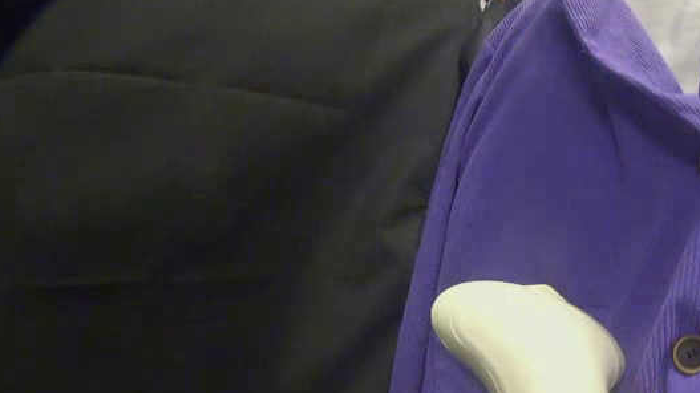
What's the additional depth of the spot at pixel <504, 217> compared with the spot at pixel <626, 352>?
(A) 7.4 inches (B) 3.5 inches
(B)

What's the additional depth of the spot at pixel <328, 55> compared with the spot at pixel <624, 260>?
(A) 27.2 inches (B) 38.5 inches
(A)

What distance is the spot at pixel <271, 142> from the camera at?
(A) 32.2 inches (B) 60.7 inches (C) 17.1 inches (D) 114.3 inches
(A)

